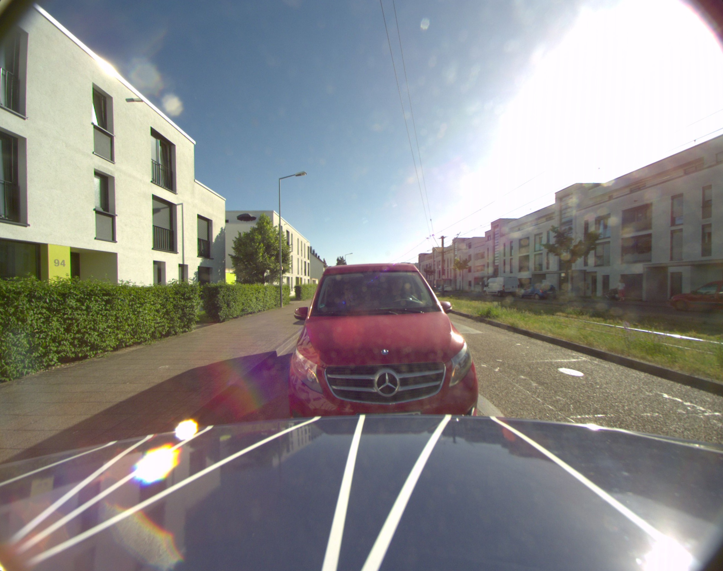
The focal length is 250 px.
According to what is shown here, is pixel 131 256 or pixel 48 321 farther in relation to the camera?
pixel 131 256

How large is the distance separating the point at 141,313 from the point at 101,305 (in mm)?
875

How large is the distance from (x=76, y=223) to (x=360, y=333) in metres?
10.6

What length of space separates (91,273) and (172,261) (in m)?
2.99

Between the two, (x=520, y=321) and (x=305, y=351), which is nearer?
(x=305, y=351)

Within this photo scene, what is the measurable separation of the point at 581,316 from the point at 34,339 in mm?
16657

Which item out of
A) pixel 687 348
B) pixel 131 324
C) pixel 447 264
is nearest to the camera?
pixel 131 324

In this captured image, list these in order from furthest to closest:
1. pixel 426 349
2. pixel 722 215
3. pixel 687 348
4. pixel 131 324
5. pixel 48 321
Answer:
pixel 722 215
pixel 687 348
pixel 131 324
pixel 48 321
pixel 426 349

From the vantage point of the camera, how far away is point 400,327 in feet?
9.06

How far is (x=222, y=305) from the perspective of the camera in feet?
31.8

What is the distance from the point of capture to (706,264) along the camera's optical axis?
16.2 meters

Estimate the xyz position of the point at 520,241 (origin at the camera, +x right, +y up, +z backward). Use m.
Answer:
(24.76, 7.35, -39.97)

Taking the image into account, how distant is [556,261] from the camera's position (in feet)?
107

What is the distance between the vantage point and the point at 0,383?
3.67 m

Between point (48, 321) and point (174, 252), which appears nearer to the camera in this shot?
point (48, 321)

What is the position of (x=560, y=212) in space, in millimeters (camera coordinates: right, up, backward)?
(24969, 9549, -32039)

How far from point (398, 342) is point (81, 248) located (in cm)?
1097

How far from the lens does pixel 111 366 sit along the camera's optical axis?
4.96 metres

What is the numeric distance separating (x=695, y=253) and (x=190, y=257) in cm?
3467

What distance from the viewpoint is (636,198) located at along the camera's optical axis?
76.4 feet

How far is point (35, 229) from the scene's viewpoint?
6899 millimetres

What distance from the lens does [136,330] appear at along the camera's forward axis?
19.3 ft

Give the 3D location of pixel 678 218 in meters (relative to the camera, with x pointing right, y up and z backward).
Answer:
(25.41, 5.64, -20.46)
